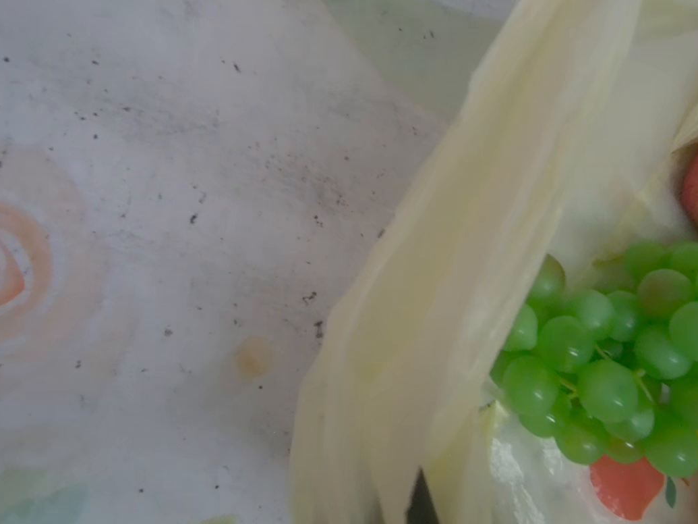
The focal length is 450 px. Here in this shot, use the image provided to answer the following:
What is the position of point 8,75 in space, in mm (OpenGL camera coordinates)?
(-106, 55, -153)

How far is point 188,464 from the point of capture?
151 millimetres

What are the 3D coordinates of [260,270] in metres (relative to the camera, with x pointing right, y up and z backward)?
(-0.030, -0.002, -0.164)

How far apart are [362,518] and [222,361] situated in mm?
90

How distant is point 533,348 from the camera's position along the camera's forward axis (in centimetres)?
15.4

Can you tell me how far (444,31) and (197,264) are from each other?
0.140m

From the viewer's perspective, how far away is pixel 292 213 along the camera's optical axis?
169 mm

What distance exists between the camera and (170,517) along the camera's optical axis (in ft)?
0.487

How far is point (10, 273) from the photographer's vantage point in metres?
0.146

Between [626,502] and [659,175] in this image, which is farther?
[659,175]

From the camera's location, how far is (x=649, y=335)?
15.3cm

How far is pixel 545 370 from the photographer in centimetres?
15.1

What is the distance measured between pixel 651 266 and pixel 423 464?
0.151 meters

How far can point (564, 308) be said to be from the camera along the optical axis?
15.7 centimetres

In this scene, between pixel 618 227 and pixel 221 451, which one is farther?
pixel 618 227

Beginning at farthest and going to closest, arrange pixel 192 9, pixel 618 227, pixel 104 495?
pixel 618 227
pixel 192 9
pixel 104 495

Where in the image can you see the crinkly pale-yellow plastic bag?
[467,195]

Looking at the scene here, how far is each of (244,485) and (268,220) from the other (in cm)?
8.2
